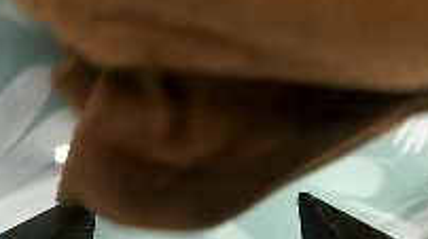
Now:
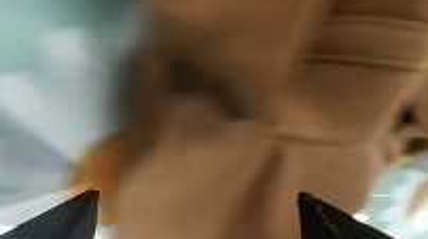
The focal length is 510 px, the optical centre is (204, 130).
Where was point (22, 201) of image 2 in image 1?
out of view
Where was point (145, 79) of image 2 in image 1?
out of view
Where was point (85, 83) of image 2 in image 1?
out of view
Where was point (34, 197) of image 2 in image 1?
out of view
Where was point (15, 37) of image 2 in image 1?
out of view
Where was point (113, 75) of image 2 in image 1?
out of view
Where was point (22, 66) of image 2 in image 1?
out of view
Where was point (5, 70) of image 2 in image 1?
out of view
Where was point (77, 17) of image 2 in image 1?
out of view
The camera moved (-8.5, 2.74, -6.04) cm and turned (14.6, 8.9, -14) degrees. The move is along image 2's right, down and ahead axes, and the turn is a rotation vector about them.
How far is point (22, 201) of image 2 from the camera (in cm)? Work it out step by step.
Same point in image 1: out of view, so can't triangulate
Estimated depth ≈ 16.2 cm
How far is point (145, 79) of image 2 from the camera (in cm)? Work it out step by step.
Same point in image 1: out of view, so can't triangulate
Estimated depth ≈ 17.5 cm
